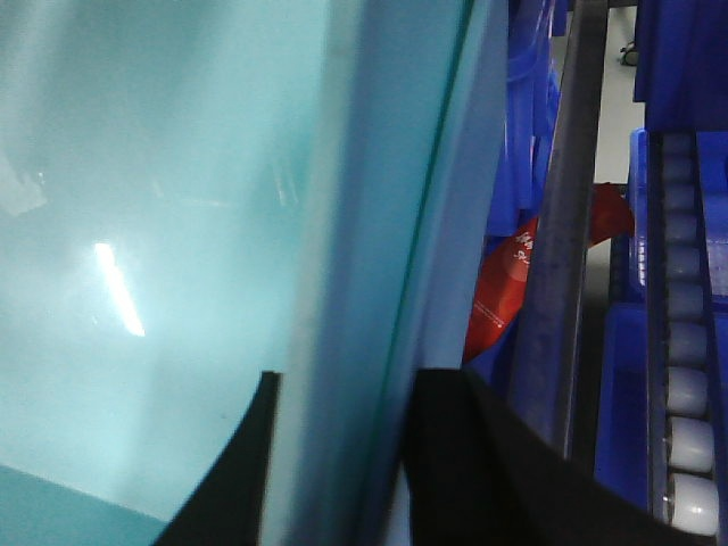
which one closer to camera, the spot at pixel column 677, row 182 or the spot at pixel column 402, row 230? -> The spot at pixel column 402, row 230
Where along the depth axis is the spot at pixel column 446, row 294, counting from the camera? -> 12.5 cm
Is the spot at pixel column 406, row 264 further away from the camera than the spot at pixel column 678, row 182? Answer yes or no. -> No
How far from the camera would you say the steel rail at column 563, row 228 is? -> 44.4 cm
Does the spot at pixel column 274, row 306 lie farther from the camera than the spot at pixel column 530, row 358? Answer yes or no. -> No
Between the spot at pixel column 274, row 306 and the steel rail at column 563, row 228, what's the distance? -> 30.9 cm
